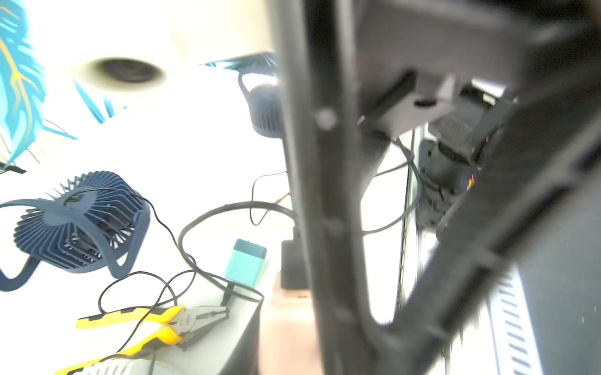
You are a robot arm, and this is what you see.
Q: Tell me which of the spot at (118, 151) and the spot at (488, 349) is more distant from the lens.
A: the spot at (118, 151)
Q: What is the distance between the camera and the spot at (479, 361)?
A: approximately 217 mm
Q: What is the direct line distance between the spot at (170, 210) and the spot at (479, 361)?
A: approximately 444 mm
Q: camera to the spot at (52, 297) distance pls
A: approximately 272 mm
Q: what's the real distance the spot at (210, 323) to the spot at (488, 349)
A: approximately 300 mm
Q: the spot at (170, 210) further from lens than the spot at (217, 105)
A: no
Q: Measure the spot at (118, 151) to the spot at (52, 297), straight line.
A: approximately 281 mm
